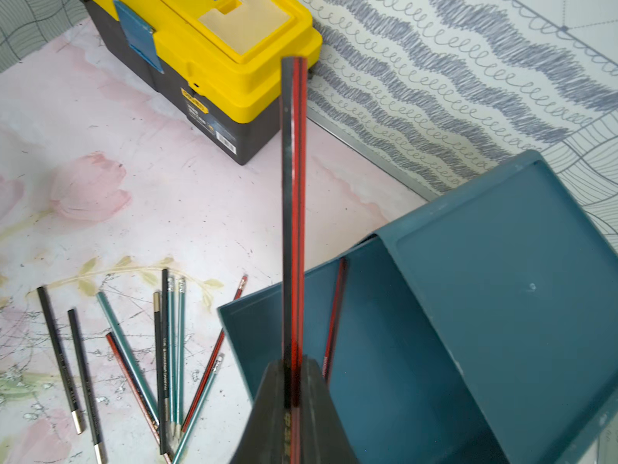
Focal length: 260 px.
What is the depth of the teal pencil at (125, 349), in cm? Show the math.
True span ≈ 16.8 cm
Edge pixels: (98, 292), (158, 417)
Span in the image = sqrt((158 - 98)^2 + (417 - 292)^2) = 139 px
Depth = focal length * true span / span in the image = 260 * 16.8 / 139 = 31.4 cm
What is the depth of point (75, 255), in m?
0.362
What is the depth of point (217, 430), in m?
0.328
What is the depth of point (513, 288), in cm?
20.6
